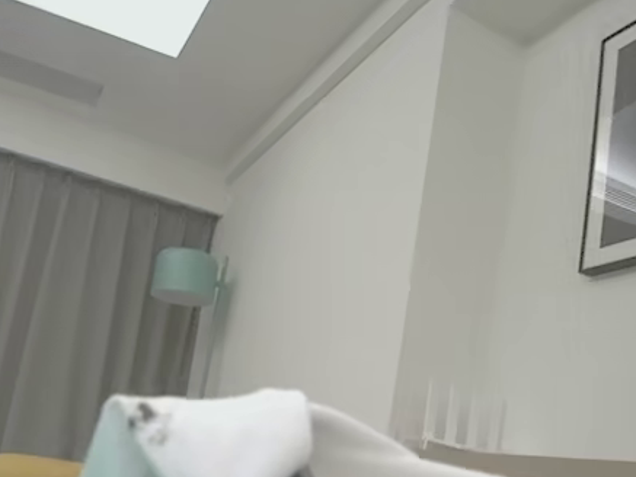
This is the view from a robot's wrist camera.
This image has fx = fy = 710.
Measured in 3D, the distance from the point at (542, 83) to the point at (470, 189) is 0.38 m.
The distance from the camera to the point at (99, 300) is 3.45 m.
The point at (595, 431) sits 1.56 m from the camera.
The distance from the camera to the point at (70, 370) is 3.29 m.
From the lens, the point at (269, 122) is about 3.31 m away.
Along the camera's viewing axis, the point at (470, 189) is 2.09 m out.
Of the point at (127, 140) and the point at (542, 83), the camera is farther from the point at (127, 140).
